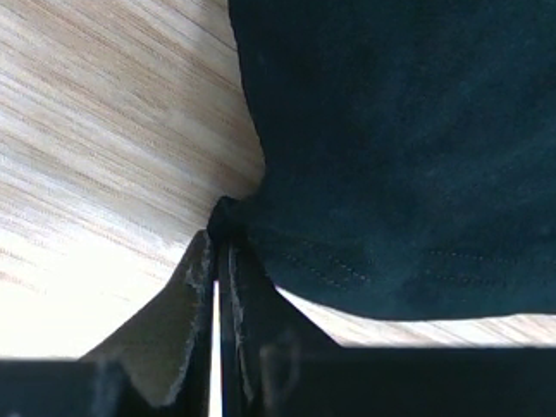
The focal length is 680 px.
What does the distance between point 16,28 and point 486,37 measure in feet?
0.281

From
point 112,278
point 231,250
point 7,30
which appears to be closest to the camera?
point 7,30

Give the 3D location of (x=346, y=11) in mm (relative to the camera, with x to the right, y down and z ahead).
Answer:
(12, -35, 119)

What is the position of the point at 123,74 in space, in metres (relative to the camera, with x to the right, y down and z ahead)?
(-0.029, -0.025, 0.123)

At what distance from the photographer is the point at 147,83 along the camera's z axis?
0.412 ft

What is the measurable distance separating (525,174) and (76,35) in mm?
101

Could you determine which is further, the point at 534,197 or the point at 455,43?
the point at 534,197

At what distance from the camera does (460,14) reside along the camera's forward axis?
0.123m

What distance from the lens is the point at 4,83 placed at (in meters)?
0.119

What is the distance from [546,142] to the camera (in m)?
0.148

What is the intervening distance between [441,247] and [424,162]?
30 millimetres

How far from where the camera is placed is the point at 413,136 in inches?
5.47

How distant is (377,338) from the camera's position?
0.196 metres

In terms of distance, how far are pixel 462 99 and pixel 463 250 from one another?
0.046 m

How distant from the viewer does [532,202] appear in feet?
0.530

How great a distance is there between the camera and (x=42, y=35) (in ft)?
0.377

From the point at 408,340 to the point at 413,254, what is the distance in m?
0.045

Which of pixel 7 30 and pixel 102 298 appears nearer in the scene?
pixel 7 30

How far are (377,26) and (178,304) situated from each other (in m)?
0.061

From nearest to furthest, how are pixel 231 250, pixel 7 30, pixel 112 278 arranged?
pixel 7 30 → pixel 231 250 → pixel 112 278

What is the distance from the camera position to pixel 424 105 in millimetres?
135

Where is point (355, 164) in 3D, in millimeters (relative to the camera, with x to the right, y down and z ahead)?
(16, -9, 141)
